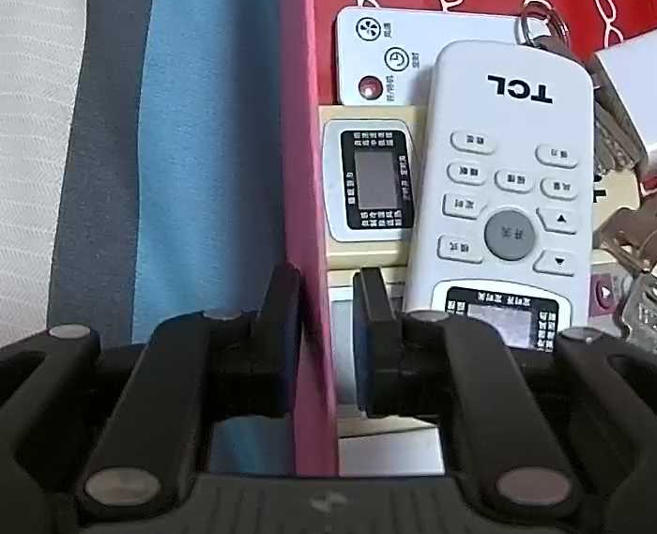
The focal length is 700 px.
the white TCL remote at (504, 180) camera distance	0.208 m
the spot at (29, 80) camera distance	0.241 m
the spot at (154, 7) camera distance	0.256 m
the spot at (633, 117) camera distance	0.228 m
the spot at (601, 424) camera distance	0.077 m
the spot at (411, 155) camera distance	0.220 m
